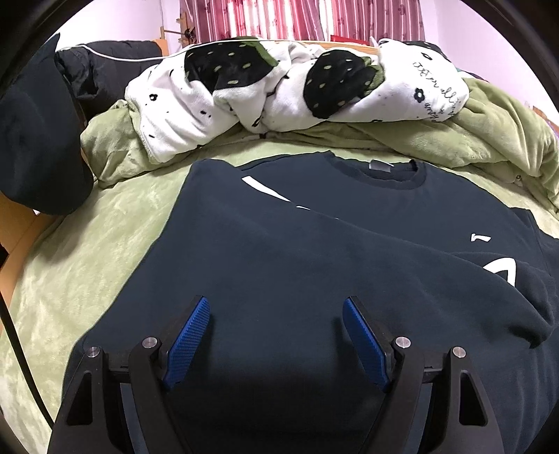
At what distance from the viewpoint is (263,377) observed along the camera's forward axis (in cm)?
10.9

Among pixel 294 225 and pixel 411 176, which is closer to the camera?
pixel 294 225

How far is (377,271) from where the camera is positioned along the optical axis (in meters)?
0.158

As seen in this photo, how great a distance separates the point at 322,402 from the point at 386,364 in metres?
0.058

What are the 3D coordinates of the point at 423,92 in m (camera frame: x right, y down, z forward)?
(0.244, -0.248, 0.226)

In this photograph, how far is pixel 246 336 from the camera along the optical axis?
5.08 inches

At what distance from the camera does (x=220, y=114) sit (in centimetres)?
30.8

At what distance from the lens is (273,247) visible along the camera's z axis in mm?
179

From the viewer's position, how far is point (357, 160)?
317 mm

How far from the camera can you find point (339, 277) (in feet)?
0.522

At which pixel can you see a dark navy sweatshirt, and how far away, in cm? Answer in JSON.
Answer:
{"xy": [314, 251], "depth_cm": 17.9}

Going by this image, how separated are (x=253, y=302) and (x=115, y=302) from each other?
0.396ft

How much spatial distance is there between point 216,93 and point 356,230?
0.953ft

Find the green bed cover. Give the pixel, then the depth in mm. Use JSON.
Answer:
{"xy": [91, 251], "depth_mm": 217}

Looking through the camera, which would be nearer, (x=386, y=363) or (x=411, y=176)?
(x=386, y=363)

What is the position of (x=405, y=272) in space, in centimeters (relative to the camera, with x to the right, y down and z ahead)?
(10.6, 2.4, 15.2)

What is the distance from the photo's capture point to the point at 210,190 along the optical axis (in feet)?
0.662

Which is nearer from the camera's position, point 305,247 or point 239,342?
point 239,342
